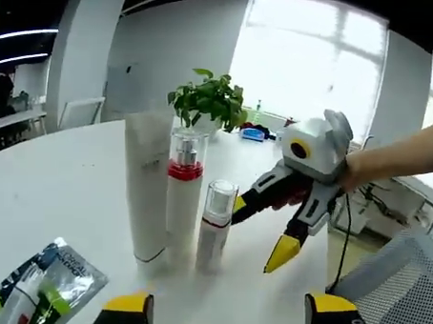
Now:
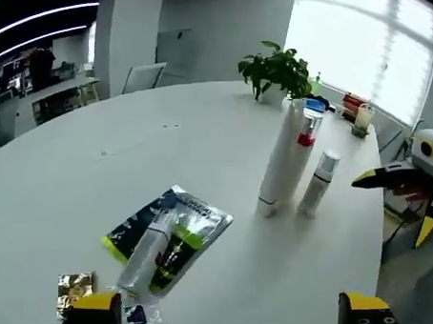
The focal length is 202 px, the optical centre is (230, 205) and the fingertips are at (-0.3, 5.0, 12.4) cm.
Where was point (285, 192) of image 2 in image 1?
[177, 244]
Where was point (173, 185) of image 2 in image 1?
[57, 238]
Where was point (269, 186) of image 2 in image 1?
[137, 239]
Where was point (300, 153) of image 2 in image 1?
[182, 191]
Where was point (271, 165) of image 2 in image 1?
[131, 211]
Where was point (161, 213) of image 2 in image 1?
[31, 272]
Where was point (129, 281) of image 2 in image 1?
out of view
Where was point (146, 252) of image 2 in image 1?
[9, 314]
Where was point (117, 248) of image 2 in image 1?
[0, 302]
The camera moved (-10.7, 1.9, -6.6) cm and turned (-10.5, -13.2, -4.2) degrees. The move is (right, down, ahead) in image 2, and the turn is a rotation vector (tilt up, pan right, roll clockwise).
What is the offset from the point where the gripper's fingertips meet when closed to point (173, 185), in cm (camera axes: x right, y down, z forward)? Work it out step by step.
In image 1: (57, 238)
Lens distortion: too large to triangulate
Estimated depth ≈ 34.8 cm
Right of the camera ≈ -10.2 cm
Down from the camera ≈ -3.5 cm
From the fingertips = (right, down, depth) - fingertips = (-10.2, -3.5, 34.8) - (-0.3, 5.0, 12.4) = (-9.9, -8.5, 22.4) cm
If I closed now, would that point be between the fingertips? no
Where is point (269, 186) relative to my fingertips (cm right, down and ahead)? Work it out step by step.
In image 1: (137, 239)
Lens distortion: too large to triangulate
Estimated depth ≈ 28.0 cm
Right of the camera = (x - centre x) * depth / focal length = (269 - 230) * 28.0 / 202 = 5.4 cm
Down from the camera = (y - centre y) * depth / focal length = (186 - 205) * 28.0 / 202 = -2.6 cm
From the fingertips = (right, down, depth) - fingertips = (5.4, -2.6, 28.0) - (-0.3, 5.0, 12.4) = (5.7, -7.6, 15.6) cm
If I closed now, would that point be between the fingertips? no
